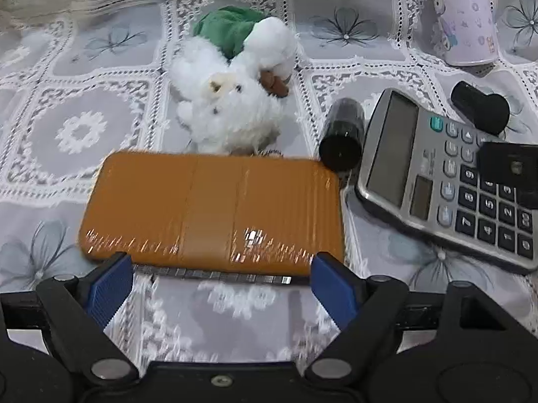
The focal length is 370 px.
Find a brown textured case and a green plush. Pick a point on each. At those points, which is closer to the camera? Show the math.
Brown textured case: pixel (195, 212), depth: about 20.7 cm
Green plush: pixel (226, 27), depth: about 28.3 cm
Comparison: 20.7 < 28.3
Closer to the camera: brown textured case
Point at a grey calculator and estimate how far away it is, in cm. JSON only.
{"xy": [418, 180], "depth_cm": 21.5}
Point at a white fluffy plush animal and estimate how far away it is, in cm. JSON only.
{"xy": [226, 108], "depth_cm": 23.5}
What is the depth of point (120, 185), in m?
0.220
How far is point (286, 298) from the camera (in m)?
0.187
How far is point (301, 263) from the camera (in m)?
0.185
